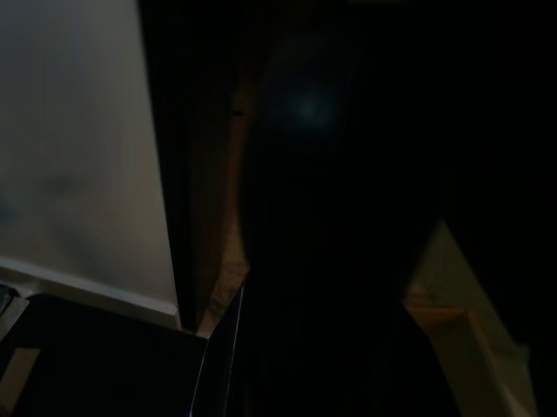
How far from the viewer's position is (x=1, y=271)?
73.3 centimetres

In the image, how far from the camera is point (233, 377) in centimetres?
6.5

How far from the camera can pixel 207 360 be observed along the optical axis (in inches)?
2.75

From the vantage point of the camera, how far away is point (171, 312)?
27.91 inches

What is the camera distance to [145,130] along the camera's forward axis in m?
0.347

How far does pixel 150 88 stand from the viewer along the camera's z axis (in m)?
0.306

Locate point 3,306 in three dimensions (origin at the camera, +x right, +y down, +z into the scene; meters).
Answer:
(-0.538, 0.202, 0.689)

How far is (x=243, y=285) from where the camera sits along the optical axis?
7.8 centimetres

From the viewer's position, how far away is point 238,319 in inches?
2.90

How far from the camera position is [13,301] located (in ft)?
2.308
